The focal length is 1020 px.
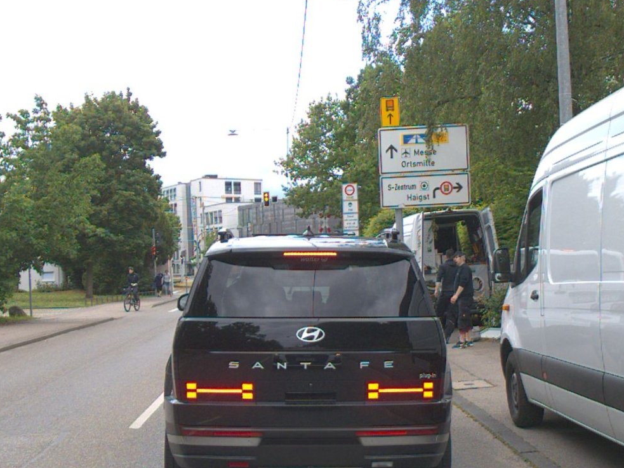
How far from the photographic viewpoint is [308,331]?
5874 mm

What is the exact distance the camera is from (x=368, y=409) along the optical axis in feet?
19.7

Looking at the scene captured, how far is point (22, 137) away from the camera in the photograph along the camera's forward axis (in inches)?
1276

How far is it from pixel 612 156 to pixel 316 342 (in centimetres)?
243

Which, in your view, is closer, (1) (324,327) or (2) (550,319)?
(1) (324,327)

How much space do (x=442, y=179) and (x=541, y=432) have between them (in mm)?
14038

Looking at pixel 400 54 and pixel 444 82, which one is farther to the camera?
pixel 400 54

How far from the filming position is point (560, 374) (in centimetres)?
804

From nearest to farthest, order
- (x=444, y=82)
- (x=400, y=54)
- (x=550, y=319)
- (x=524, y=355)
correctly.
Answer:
(x=550, y=319) < (x=524, y=355) < (x=444, y=82) < (x=400, y=54)

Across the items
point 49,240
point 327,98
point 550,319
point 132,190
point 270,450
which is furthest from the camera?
point 327,98

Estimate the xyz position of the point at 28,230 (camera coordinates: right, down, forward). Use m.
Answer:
(-9.37, -0.13, 33.96)

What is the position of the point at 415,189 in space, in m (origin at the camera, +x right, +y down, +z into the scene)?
(2.32, -0.94, 22.98)

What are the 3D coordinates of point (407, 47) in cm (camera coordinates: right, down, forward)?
(239, -447, 2598)

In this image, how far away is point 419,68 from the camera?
25856 millimetres

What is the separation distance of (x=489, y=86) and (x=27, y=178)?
21.9 m

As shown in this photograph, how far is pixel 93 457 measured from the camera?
27.3 feet

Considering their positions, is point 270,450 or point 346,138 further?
point 346,138

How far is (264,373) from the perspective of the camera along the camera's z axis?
19.7 ft

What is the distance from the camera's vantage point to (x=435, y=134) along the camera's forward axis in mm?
22949

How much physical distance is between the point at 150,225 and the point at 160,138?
12208 mm

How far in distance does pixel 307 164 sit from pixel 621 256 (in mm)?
59437

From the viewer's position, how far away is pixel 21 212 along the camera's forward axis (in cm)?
3329

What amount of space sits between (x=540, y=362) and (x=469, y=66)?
12723mm
